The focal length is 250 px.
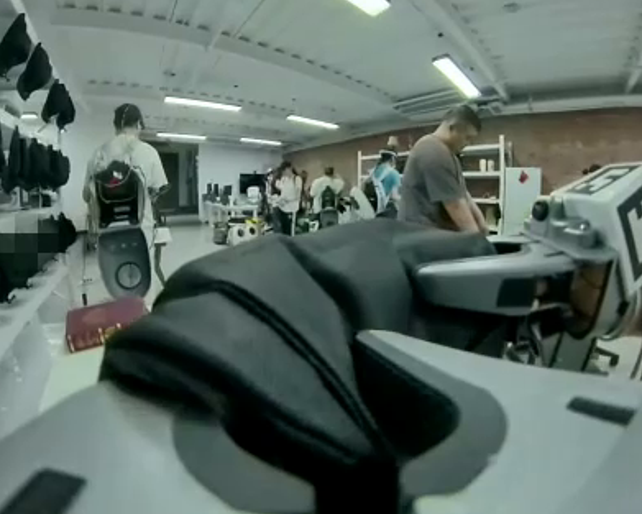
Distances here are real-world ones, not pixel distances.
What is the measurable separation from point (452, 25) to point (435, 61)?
0.48 meters

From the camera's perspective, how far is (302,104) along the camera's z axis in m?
4.30

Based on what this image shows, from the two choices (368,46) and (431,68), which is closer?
(368,46)

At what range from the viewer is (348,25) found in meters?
1.87

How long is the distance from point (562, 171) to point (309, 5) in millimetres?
4211

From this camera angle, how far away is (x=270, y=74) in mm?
3039

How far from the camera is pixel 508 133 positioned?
3122mm

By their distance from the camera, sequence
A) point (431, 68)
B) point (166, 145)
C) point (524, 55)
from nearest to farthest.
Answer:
point (524, 55), point (431, 68), point (166, 145)

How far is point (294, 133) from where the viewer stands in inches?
195.68

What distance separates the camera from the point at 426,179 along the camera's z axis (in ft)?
3.56

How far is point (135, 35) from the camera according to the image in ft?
5.08

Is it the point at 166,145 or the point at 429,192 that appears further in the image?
the point at 166,145

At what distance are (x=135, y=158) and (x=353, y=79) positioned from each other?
331.8 centimetres

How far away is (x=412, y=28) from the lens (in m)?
1.81

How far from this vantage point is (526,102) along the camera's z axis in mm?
2625

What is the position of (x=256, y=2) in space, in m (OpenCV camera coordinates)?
(-0.648, -2.275, 1.512)

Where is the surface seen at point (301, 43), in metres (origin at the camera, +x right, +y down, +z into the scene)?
(-0.278, -2.482, 2.247)

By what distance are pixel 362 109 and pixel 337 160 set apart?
1.21 meters

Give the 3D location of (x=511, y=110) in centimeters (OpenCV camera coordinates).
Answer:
(308.0, -224.6, 287.1)

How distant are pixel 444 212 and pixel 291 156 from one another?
5302mm

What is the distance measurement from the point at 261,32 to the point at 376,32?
128.5 cm

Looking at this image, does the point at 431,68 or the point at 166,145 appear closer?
the point at 431,68

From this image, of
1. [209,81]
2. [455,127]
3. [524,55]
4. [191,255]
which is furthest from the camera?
[191,255]
